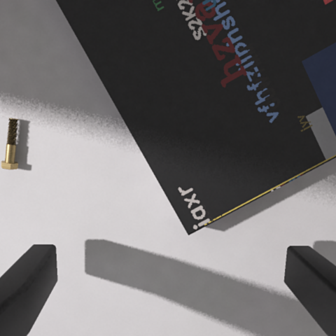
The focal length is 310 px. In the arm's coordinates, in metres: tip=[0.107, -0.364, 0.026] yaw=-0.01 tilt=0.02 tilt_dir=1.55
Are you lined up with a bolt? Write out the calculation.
Bolt: at (10, 145)
Spot straight below the gripper: (168, 247)
Error right in the image ≈ -0.067 m
Error up in the image ≈ 0.046 m
Image right, in the arm's axes = (cos(yaw), sin(yaw)) = (cos(-0.01), sin(-0.01)) = (1.000, -0.010)
Image up, in the arm's axes = (-sin(yaw), cos(yaw)) = (0.010, 1.000)
Move = error right × image right + error up × image up = -0.067 × (1.000, -0.010) + 0.046 × (0.010, 1.000) = (-0.067, 0.047) m
Target = tip + move = (0.107, -0.364) + (-0.067, 0.047) = (0.040, -0.317) m
Distance to move = √((-0.067)² + 0.047²) = 0.082 m
Lined up (within 0.02 m)? 0.082 ≥ 0.02, so no
